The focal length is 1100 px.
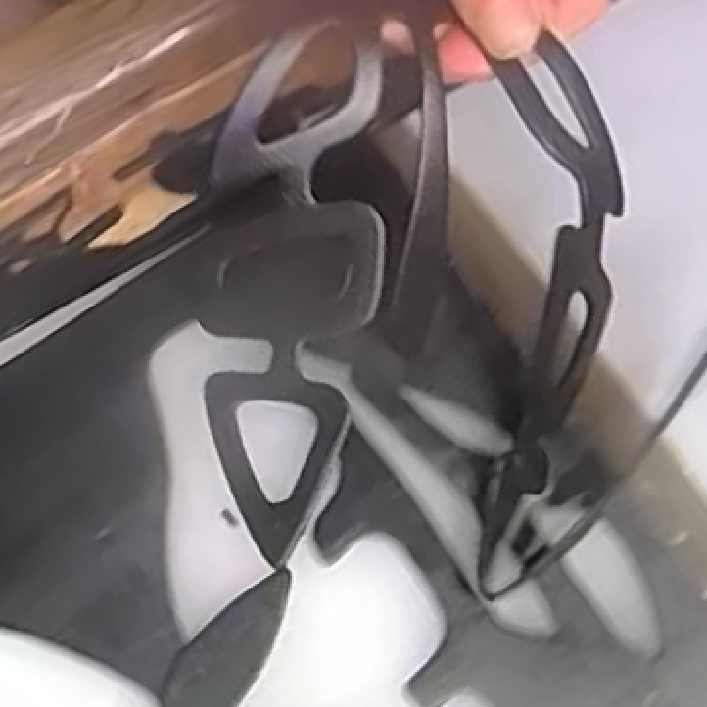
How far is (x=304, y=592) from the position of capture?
0.30 meters

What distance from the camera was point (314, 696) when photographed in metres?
0.29

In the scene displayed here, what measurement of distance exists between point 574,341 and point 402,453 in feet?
0.18

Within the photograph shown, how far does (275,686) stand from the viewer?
290 millimetres

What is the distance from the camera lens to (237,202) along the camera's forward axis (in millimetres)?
327

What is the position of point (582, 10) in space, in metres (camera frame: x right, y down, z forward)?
(0.058, -0.086, 0.285)

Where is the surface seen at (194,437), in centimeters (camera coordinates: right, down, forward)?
(-4.4, 2.4, 30.4)

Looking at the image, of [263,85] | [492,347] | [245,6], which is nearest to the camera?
[263,85]

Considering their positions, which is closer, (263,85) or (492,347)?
(263,85)

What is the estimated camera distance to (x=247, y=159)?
0.29 m

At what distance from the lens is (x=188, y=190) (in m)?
0.36

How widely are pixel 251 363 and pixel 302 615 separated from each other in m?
0.07

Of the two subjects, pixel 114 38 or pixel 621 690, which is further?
pixel 114 38

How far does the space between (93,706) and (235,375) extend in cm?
9.7

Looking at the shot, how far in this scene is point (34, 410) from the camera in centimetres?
31.2

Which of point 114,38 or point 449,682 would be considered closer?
point 449,682

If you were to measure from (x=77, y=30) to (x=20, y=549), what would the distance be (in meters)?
0.16

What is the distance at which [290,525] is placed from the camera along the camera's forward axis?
29.8 cm

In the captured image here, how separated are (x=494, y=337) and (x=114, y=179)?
0.14m

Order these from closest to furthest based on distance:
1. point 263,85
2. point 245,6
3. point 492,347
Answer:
point 263,85 < point 492,347 < point 245,6

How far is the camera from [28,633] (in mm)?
290

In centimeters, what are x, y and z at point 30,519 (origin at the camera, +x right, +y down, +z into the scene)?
(-9.0, 4.6, 30.1)

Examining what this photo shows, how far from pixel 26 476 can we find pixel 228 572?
6.4 cm
